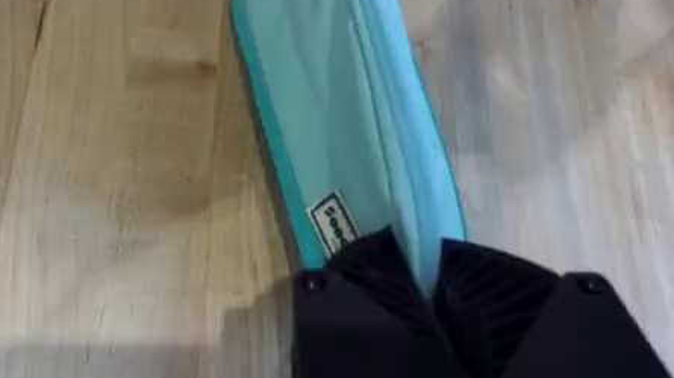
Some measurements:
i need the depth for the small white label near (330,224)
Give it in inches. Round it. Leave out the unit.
8
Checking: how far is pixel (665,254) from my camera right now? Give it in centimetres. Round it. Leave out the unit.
34
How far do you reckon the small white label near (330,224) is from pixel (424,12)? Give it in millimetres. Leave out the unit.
196
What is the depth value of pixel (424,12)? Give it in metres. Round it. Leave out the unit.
0.35
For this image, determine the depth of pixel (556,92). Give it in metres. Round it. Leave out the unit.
0.36
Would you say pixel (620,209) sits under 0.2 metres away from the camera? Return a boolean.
false
